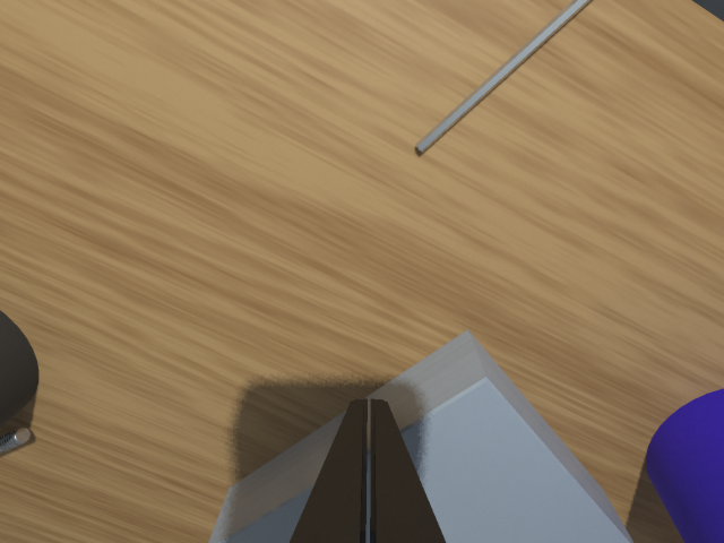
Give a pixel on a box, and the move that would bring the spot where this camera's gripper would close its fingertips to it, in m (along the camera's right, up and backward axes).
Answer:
(456, 457), offset (0.026, -0.015, 0.003)

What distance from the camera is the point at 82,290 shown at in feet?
0.474

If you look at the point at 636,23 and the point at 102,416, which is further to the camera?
the point at 102,416

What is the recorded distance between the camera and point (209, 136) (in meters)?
0.125

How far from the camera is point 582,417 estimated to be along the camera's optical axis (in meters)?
0.157

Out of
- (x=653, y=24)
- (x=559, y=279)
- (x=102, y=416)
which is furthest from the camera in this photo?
(x=102, y=416)

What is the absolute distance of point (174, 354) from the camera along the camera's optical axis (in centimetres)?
15.3

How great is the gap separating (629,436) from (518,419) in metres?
0.067

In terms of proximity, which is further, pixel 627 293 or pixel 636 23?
pixel 627 293

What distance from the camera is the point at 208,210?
133mm

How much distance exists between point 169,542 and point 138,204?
152mm

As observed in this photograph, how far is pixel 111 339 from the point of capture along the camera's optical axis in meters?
0.152

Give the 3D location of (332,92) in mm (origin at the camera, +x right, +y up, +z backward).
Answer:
(-8, 50, -119)

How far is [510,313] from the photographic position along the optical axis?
142 millimetres

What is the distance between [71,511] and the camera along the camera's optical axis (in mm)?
184

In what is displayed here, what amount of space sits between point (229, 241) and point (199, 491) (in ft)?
0.364

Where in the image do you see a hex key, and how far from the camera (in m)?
[501,72], 0.113 m

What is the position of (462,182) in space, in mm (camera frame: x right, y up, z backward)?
(30, 26, -127)

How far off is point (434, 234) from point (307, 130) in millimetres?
49
